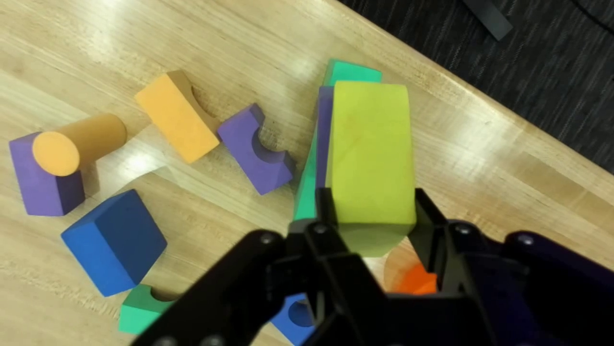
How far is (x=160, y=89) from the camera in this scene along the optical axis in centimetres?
30.5

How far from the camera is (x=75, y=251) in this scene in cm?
31.8

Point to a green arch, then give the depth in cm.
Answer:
[307, 187], 29.0 cm

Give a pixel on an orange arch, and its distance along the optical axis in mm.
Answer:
[177, 117], 312 mm

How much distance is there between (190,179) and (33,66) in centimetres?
18.1

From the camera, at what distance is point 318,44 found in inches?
12.80

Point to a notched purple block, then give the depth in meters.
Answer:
[256,158], 0.323 meters

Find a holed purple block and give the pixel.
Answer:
(324, 134)

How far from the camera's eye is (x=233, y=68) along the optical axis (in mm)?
334

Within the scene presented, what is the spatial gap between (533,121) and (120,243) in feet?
4.896

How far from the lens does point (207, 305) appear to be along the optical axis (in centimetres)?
8.7

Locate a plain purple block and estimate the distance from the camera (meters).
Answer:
(38, 185), 0.339 meters

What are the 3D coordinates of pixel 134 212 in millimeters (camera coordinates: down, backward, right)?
(40, -364, -179)

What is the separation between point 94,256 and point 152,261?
5.7cm

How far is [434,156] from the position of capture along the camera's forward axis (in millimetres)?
360

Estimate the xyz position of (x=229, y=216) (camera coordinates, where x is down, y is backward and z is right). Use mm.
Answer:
(48, -388, -87)

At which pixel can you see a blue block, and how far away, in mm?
(115,245), 323 mm

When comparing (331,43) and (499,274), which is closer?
(499,274)

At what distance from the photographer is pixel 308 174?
287 millimetres

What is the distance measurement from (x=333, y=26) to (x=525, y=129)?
0.215 m

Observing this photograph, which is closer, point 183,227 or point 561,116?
point 183,227

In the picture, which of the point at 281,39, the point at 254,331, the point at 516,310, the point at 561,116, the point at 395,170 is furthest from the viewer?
the point at 561,116

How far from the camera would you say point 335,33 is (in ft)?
1.055
